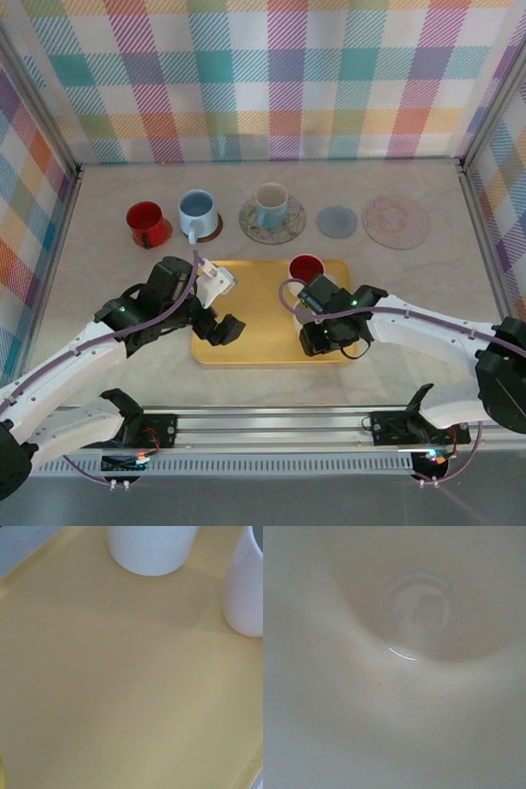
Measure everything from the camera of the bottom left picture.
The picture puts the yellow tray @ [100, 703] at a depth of 9 in.
